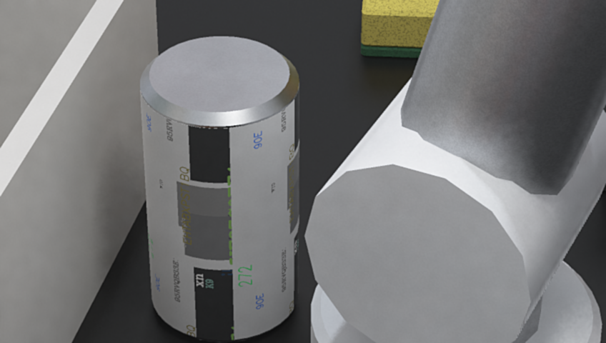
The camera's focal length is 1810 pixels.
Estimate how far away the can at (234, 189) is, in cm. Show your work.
True span ≈ 6.5 cm
Opposite edges: (146, 189), (299, 189)
Span in the image = 299 − 146 = 153 px
Distance from the camera = focal length × true span / span in the image = 1810 × 6.5 / 153 = 76.9 cm
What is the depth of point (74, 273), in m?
0.78
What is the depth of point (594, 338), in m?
0.75
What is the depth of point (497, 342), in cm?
69.2
